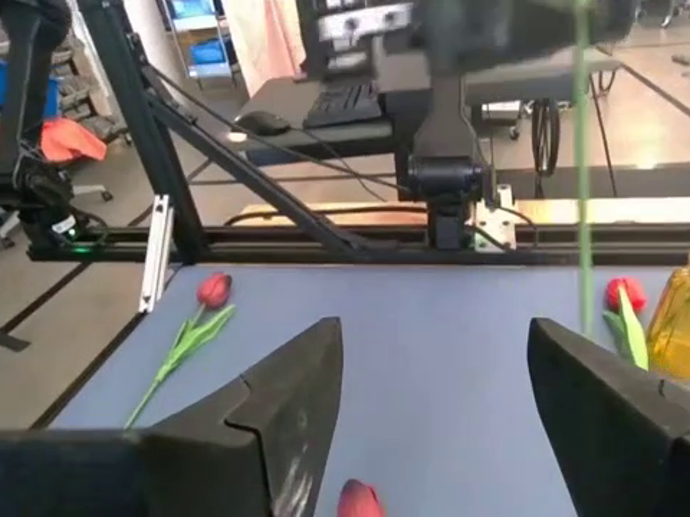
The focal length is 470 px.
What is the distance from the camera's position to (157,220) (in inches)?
25.25

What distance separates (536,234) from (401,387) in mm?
301

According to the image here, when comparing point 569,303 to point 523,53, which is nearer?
point 523,53

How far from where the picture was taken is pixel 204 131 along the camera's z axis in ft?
1.922

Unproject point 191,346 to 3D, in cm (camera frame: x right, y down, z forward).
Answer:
(-16.6, 9.7, 52.9)

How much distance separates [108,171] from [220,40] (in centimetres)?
190.5

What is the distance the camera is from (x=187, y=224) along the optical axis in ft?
2.183

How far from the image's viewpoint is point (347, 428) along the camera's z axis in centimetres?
41.0

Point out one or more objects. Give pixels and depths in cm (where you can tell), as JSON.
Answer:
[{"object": "thin stem", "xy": [582, 173]}, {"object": "red tulip", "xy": [626, 308], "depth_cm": 43.1}]

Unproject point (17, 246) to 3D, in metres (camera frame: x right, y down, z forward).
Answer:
(-1.921, -0.072, 2.947)

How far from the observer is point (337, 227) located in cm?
63.1

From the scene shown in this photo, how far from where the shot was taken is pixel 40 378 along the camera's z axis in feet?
6.150

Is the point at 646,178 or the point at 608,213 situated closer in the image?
the point at 608,213

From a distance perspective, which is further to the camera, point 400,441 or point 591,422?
point 400,441

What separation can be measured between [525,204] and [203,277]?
0.481 metres

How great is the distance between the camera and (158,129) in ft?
1.938

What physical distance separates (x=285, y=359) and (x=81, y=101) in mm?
4285

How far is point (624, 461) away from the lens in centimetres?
6.4
